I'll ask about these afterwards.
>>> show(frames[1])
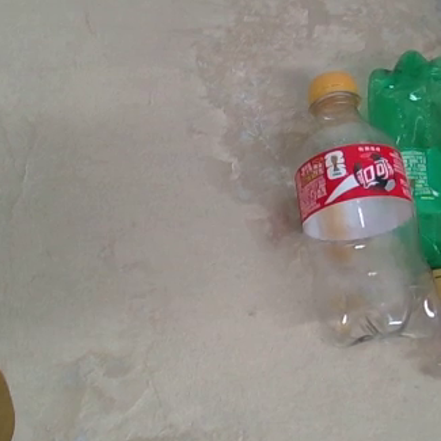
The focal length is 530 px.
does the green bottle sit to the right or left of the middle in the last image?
right
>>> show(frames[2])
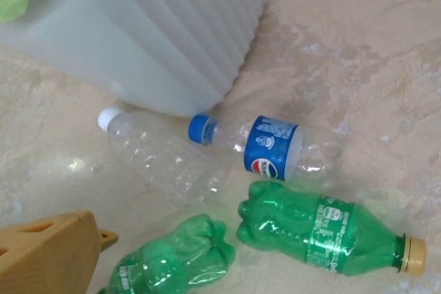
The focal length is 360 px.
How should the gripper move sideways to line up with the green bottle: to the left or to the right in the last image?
right
